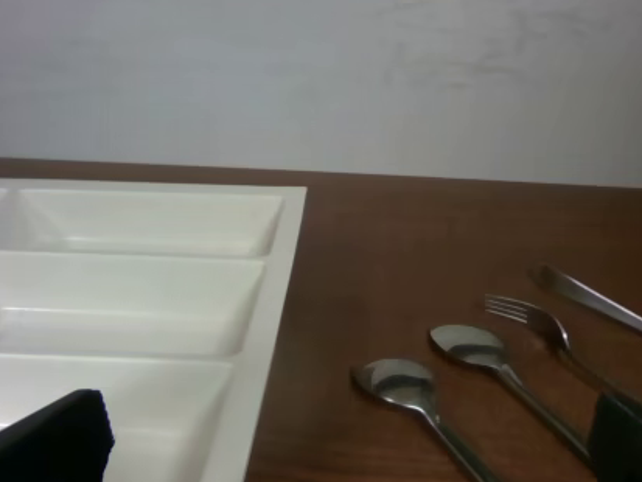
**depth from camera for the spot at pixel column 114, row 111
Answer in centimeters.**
60.8

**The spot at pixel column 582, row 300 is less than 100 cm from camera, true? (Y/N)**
Y

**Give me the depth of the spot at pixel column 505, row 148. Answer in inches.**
23.1

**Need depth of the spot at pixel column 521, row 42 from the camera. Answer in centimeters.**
52.5

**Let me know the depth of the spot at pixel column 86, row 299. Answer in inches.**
15.2

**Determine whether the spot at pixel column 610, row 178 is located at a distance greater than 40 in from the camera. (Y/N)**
N

